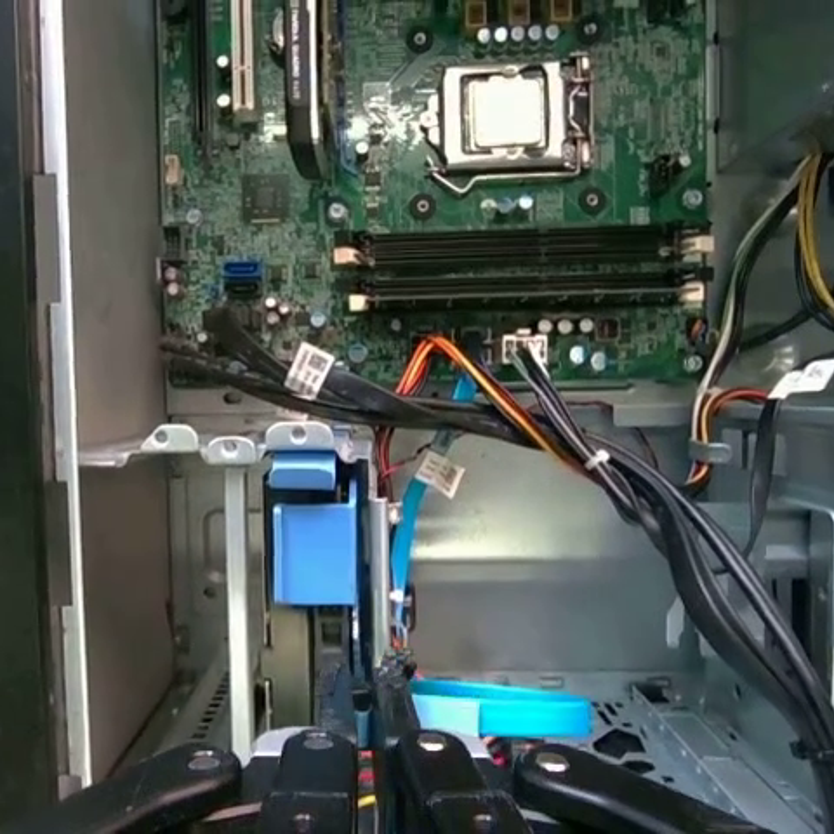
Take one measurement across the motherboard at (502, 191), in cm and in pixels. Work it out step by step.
Real size ≈ 24.3 cm
Edges: (164, 191), (708, 191)
Size in the image = 708 - 164 = 544 px
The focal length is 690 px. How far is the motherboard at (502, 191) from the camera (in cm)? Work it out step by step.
Depth = focal length · real size / size in the image = 690 · 24.3 / 544 = 30.8 cm
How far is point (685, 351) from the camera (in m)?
0.30
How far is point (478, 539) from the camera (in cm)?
33.1
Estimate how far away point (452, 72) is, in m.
0.30
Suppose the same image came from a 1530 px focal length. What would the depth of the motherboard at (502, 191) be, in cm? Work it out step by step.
Depth = focal length · real size / size in the image = 1530 · 24.3 / 544 = 68.3 cm
